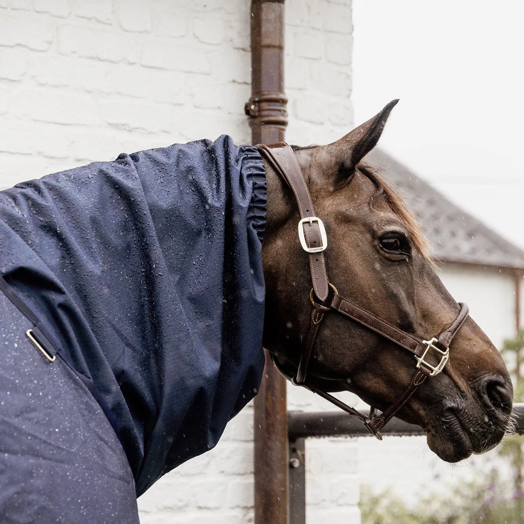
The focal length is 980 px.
Along the camera's viewing axis, the surface at (x=256, y=290) is 5.0 ft out.
Measured from the camera, the brass halter buckle seen at (x=427, y=364) is 5.3 ft away.
The camera is separated from the surface at (x=89, y=229) by 4.6 ft.
From the viewpoint of this photo, the brown horse is 5.3 ft away.
The camera is separated from the surface at (x=446, y=302) by 5.5 ft.
The brass halter buckle seen at (x=427, y=364) and the brown horse seen at (x=383, y=289) are 0.5 ft apart.
In camera coordinates, the surface at (x=169, y=375) has a depth of 4.7 ft.
The Euclidean distance from the surface at (x=169, y=375) to the surface at (x=256, y=290) measures 0.7 ft.
